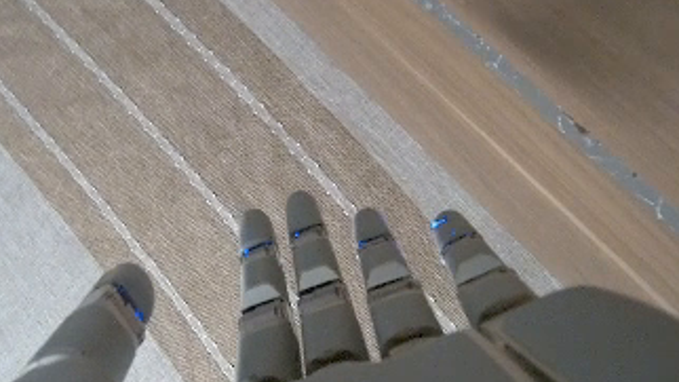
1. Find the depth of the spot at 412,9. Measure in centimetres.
29.6
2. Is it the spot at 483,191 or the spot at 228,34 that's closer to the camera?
spot at 483,191
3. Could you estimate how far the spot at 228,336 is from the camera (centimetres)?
51.9
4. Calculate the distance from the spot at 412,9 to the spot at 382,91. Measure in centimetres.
19.4
